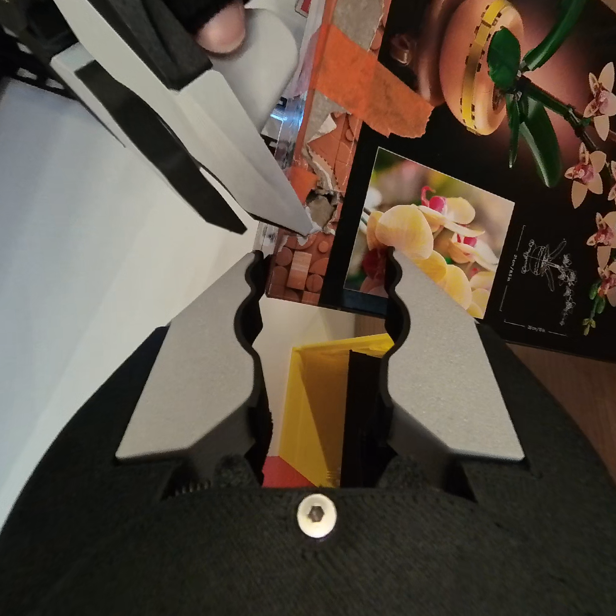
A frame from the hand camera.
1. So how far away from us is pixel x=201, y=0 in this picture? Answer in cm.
Roughly 9.0 cm.
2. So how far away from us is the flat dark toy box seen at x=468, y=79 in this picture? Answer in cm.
Roughly 14.2 cm.
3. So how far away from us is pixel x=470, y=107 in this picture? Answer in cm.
Roughly 14.5 cm.
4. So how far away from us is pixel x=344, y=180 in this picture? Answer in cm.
Roughly 13.5 cm.
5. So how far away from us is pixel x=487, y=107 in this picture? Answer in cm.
Roughly 14.8 cm.
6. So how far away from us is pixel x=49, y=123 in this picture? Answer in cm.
Roughly 44.9 cm.
